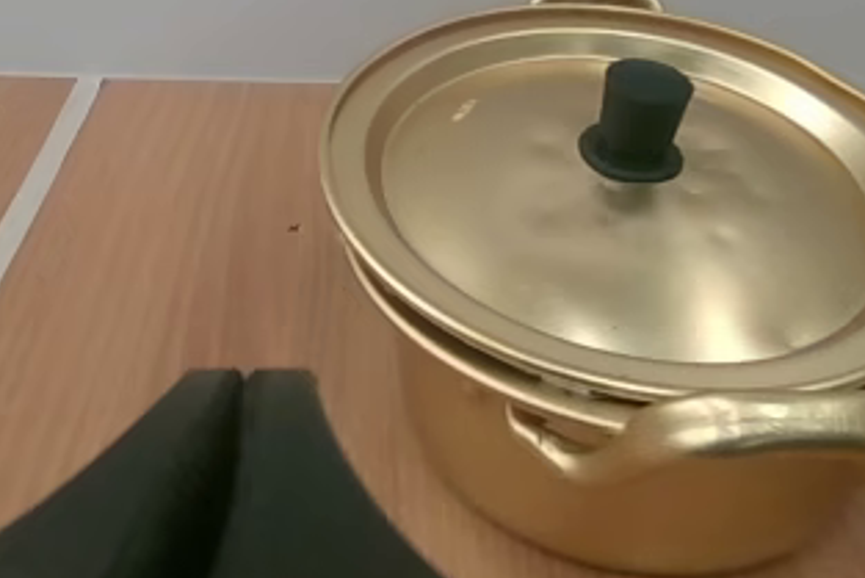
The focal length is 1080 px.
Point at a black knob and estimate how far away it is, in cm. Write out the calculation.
Pixel: (639, 117)
Endpoints: (627, 180), (642, 59)
Apparent size = sqrt((642 - 627)^2 + (180 - 59)^2) = 122 px
Real size: about 3.2 cm
Distance = focal length * real size / apparent size = 1080 * 3.2 / 122 = 28.3 cm
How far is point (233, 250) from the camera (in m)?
0.386
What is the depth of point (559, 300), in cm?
24.9
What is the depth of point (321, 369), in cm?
33.2
